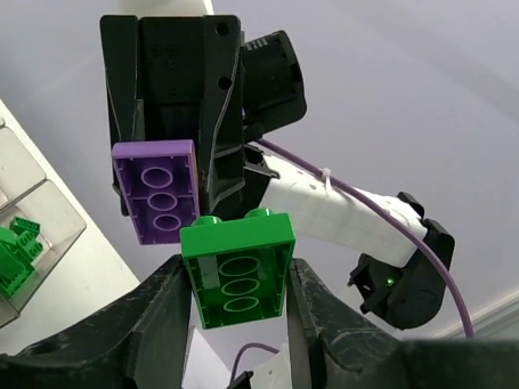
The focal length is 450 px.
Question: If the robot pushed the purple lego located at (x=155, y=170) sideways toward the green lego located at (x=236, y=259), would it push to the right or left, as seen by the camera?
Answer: Right.

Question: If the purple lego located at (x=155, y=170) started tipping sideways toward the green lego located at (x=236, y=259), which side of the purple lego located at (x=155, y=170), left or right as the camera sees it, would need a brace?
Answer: Right.

